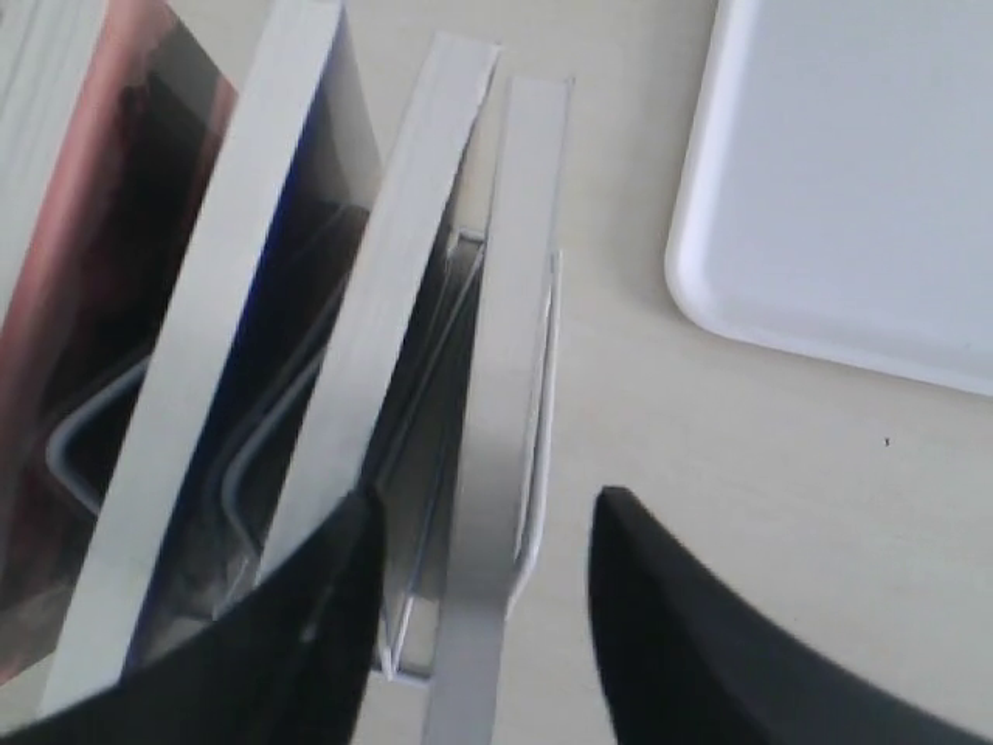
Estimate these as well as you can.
> How much more must the gripper move forward for its fingers to be level with the white tray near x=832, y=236? Roughly is fine. Reply in plain English.
Still 22 cm.
> Determine whether the white tray is positioned to the right of the gripper in the frame. Return a boolean.
True
